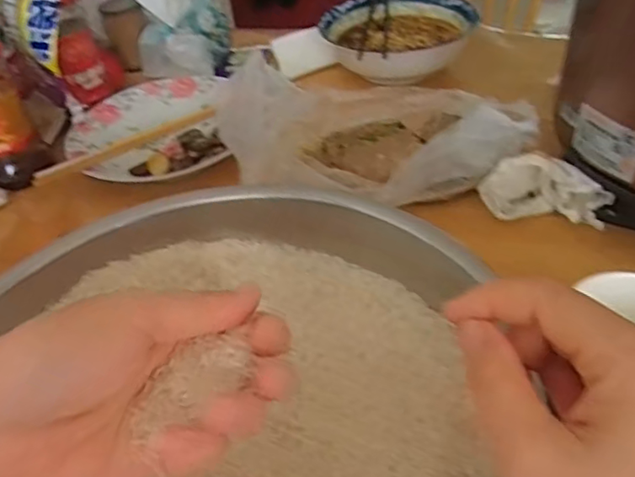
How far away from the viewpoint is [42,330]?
7.67 inches

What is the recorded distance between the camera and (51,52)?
52.8 centimetres

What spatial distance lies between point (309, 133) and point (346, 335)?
26.7 cm

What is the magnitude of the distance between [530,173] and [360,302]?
204mm

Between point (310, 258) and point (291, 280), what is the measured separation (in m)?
0.02

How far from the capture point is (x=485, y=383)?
0.19 m

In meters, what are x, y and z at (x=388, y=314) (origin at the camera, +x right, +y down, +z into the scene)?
(0.040, 0.043, 0.316)

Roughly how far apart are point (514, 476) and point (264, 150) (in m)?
0.37

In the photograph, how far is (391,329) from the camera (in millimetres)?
312

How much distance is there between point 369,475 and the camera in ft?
0.84

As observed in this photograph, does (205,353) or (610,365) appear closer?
(610,365)

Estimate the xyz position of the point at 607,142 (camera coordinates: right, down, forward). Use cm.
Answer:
(20.4, -6.8, 39.5)

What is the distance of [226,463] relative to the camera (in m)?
0.28

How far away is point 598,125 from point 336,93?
0.23 meters

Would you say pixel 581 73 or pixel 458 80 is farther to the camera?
pixel 458 80

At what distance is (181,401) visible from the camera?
0.22 meters

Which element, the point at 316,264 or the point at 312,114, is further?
the point at 312,114

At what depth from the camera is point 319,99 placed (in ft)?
1.77

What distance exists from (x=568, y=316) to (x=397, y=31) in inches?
21.82

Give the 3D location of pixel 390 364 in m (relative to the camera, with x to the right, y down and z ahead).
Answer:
(0.039, 0.068, 0.303)

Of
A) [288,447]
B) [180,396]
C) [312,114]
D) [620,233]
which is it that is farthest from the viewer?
[312,114]

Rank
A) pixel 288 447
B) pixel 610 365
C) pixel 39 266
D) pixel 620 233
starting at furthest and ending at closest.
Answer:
1. pixel 620 233
2. pixel 39 266
3. pixel 288 447
4. pixel 610 365

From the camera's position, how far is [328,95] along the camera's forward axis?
0.54m
